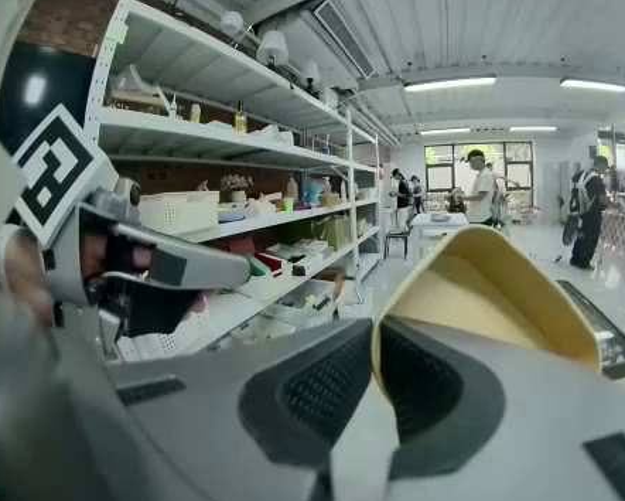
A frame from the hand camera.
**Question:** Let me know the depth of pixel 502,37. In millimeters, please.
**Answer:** From the viewpoint of this photo, pixel 502,37 is 1005 millimeters away.

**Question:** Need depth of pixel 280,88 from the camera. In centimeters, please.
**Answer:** The distance between the lens and pixel 280,88 is 120.4 centimeters.

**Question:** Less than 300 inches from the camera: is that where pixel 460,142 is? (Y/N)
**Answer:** Y.

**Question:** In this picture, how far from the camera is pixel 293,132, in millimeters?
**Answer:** Pixel 293,132 has a depth from the camera of 2207 millimeters.

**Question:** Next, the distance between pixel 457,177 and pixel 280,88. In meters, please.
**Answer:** A string stretched from pixel 457,177 to pixel 280,88 would measure 5.432 meters.

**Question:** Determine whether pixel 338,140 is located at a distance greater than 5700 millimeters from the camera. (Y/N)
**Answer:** N.

